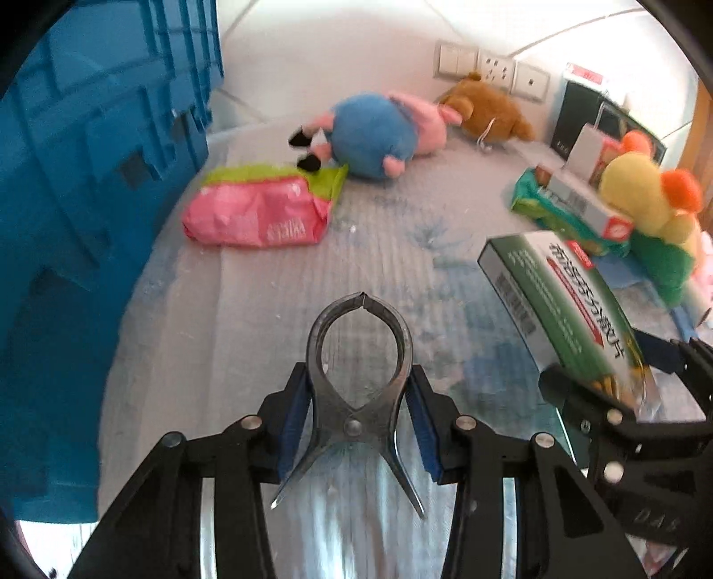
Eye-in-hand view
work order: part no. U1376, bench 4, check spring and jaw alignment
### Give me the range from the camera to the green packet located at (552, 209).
Maybe 8.0 in.

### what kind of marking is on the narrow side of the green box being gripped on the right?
there's a barcode printed on it.

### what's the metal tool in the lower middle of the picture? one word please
pliers

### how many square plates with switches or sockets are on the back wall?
there are three of them.

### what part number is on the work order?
it's U1376

